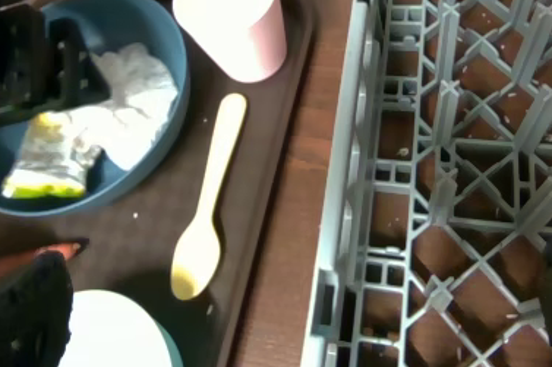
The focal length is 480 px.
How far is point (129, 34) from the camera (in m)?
0.43
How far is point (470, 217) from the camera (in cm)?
30.8
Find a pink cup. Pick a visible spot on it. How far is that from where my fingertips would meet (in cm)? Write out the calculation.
Where the fingertips would meet: at (294, 290), depth ≈ 9.5 cm
Pink cup: at (227, 0), depth ≈ 35.4 cm
Forward = object depth - fingertip depth = 35.4 - 9.5 = 25.9 cm
Right of the fingertips ≈ -5.0 cm
Down from the fingertips ≈ -12.1 cm
Straight-line distance = sqrt(forward^2 + right^2 + down^2) = sqrt(25.9^2 + (-5.0)^2 + (-12.1)^2) = 29.0 cm
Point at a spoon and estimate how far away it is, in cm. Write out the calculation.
Pixel: (198, 252)
Edge pixels: (185, 300), (237, 93)
Size in the image = sqrt((237 - 185)^2 + (300 - 93)^2) = 213 px
True size ≈ 16.0 cm
Distance from the camera = focal length * true size / size in the image = 480 * 16.0 / 213 = 36.1 cm
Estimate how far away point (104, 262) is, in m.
0.35
